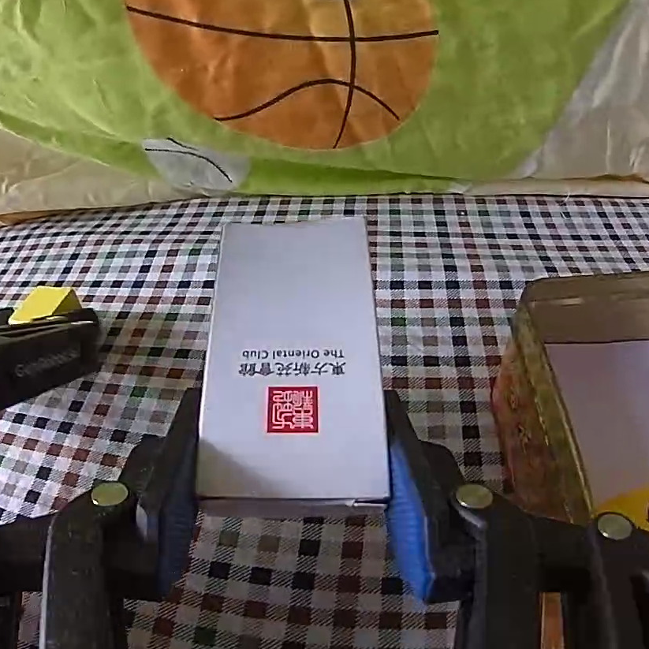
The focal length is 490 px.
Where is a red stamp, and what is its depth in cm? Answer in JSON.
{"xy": [292, 404], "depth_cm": 10.2}
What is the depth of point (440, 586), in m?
0.062
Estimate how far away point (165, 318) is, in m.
0.240
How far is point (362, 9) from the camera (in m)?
0.208
